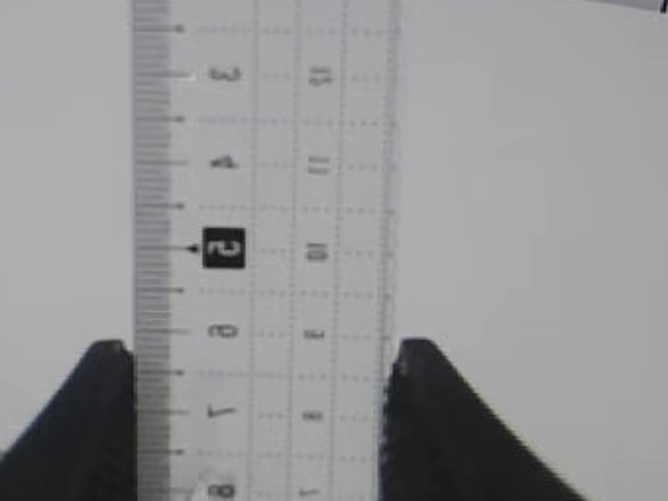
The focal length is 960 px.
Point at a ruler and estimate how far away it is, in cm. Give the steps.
Position in the image: (266, 126)
Endpoints: (134, 204), (393, 204)
Size in pixels = 393 - 134 = 259 px
True size ≈ 3.0 cm
Distance = focal length * true size / size in pixels = 960 * 3.0 / 259 = 11.1 cm
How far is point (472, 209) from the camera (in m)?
0.463
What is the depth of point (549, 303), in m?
0.398
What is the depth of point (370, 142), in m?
0.110
